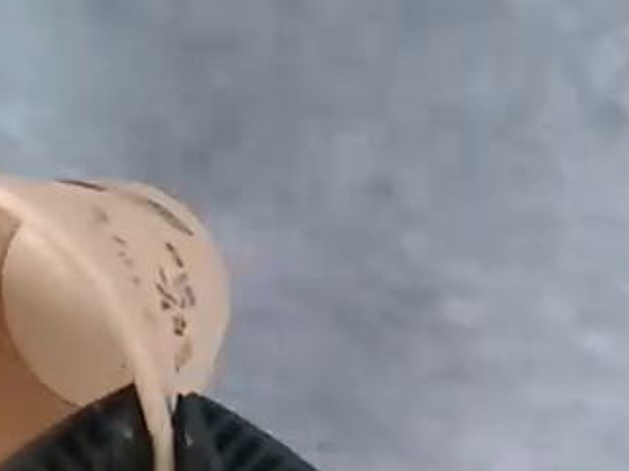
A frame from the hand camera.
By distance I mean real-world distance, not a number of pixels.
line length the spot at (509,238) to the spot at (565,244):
1.8 centimetres
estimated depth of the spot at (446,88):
27.9 centimetres
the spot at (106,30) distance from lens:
26.5 centimetres
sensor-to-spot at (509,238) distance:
28.3 centimetres
